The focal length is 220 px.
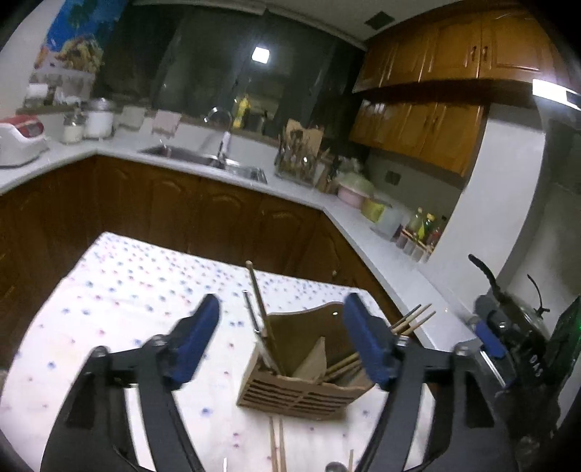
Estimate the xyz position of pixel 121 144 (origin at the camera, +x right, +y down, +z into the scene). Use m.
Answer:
(-1.042, -0.622, 1.104)

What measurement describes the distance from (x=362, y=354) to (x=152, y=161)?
124.8 centimetres

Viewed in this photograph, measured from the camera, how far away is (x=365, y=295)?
0.623 meters

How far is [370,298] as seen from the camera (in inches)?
24.15

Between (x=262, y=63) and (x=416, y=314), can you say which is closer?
(x=416, y=314)

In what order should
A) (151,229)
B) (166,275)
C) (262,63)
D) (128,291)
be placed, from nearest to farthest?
1. (128,291)
2. (166,275)
3. (151,229)
4. (262,63)

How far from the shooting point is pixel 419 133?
2.977 ft

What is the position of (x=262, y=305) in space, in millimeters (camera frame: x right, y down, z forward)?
(-16, 60, 196)

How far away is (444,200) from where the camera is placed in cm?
100.2

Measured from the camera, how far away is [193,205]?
1.151 m

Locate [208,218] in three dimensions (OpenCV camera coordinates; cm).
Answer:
(-39.2, -11.5, 120.0)

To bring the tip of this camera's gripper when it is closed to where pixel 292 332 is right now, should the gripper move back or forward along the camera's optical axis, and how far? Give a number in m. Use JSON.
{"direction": "forward", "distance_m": 0.121}

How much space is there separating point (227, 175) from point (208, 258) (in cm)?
51.1

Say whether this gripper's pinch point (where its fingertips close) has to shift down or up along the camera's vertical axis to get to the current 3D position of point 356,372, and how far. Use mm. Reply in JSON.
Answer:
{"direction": "down", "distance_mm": 135}

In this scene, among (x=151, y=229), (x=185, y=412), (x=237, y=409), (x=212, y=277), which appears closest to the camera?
(x=185, y=412)

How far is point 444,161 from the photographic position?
75.0 cm

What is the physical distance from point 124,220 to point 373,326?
1426 mm

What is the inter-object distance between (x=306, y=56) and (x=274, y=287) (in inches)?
74.14

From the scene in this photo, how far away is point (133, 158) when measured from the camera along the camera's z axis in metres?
0.970

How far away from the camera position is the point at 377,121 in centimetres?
130.9

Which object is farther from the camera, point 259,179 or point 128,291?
point 259,179

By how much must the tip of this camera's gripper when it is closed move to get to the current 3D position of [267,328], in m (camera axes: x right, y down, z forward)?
(-0.013, 0.059, 0.090)

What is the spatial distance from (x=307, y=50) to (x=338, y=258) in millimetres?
1723

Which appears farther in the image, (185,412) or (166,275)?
(166,275)

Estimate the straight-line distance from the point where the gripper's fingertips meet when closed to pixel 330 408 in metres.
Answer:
0.232

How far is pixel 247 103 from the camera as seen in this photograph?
4.529ft

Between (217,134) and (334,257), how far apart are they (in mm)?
1185
